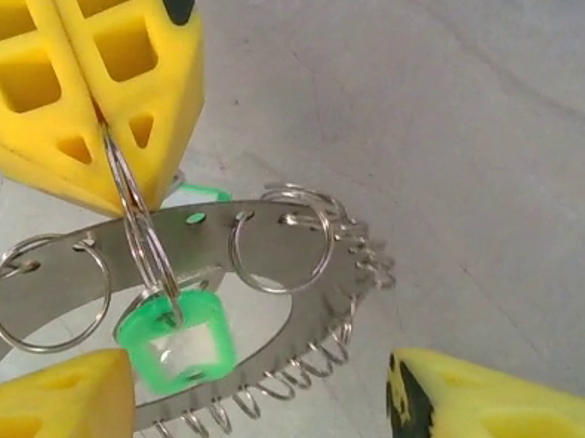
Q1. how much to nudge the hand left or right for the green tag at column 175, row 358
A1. 0.6in to the left

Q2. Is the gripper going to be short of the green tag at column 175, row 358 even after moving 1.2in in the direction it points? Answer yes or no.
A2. No

